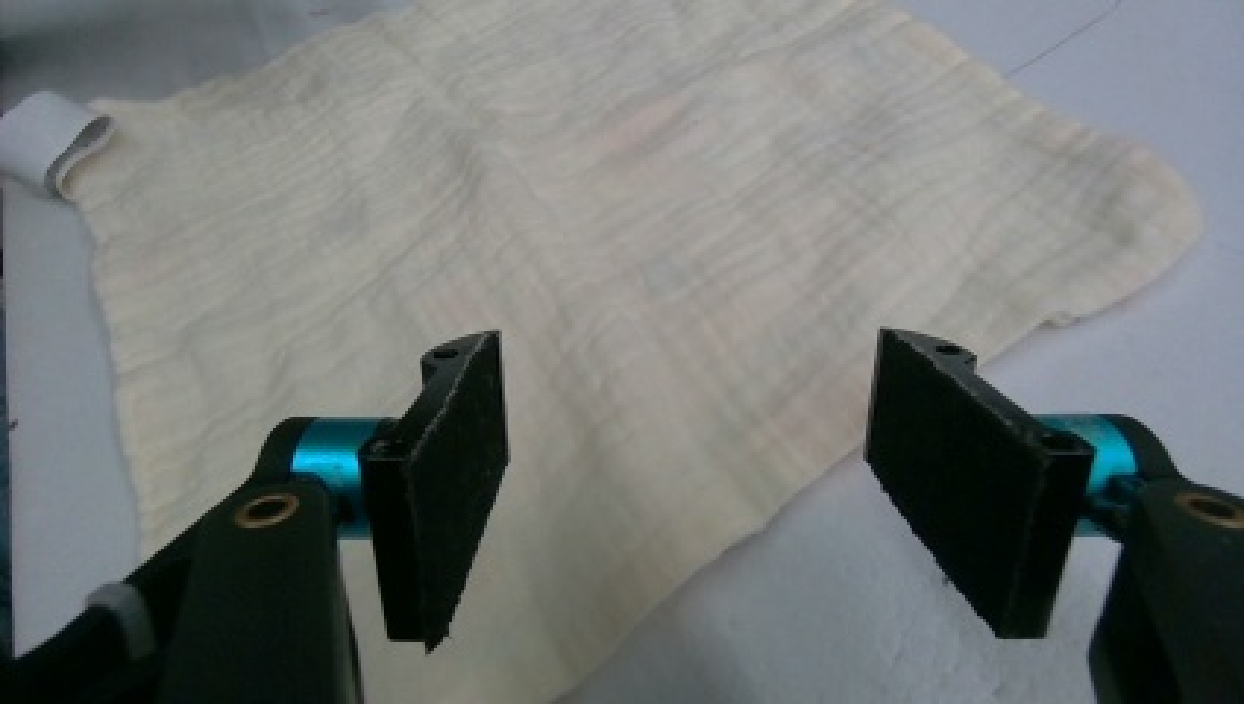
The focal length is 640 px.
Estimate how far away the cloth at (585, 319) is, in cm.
18.3
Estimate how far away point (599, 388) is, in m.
0.162
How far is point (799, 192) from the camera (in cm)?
19.6
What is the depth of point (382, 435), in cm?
7.4
